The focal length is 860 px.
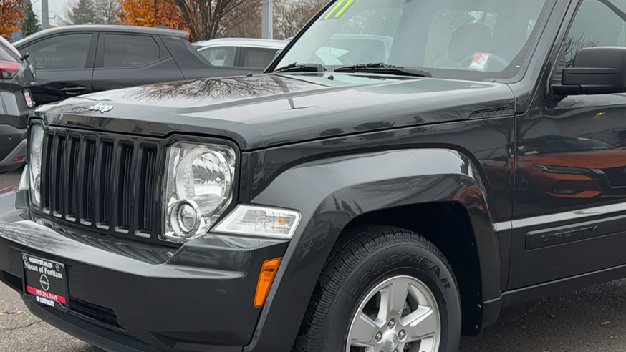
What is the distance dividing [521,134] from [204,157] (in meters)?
1.40

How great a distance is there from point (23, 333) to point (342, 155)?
2.47m

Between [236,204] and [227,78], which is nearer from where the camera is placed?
[236,204]

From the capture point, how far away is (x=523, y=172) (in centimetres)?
363

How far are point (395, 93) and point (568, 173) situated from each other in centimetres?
96

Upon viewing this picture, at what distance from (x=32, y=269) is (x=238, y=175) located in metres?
1.00

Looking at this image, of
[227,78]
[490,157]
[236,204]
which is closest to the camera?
[236,204]

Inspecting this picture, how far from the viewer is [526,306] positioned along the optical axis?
5303 millimetres

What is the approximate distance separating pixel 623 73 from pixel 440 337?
4.42 ft

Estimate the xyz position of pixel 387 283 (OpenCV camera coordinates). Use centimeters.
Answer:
(28, 40, 322)

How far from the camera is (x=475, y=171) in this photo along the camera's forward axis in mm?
3457

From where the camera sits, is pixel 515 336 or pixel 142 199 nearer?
pixel 142 199

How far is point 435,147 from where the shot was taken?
334 centimetres

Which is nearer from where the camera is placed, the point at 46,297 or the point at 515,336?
the point at 46,297

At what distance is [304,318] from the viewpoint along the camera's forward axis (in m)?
3.04

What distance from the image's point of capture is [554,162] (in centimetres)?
376

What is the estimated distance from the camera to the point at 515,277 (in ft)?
12.2

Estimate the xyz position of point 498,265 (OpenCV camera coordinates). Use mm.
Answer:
(782, 375, 3573)

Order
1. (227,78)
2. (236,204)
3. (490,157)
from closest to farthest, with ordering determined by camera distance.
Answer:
1. (236,204)
2. (490,157)
3. (227,78)

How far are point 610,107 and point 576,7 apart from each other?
1.63 feet

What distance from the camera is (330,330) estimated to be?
304 centimetres

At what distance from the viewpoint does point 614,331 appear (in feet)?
15.8

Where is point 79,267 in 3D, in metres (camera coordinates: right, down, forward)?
(-0.82, 0.32, 3.13)
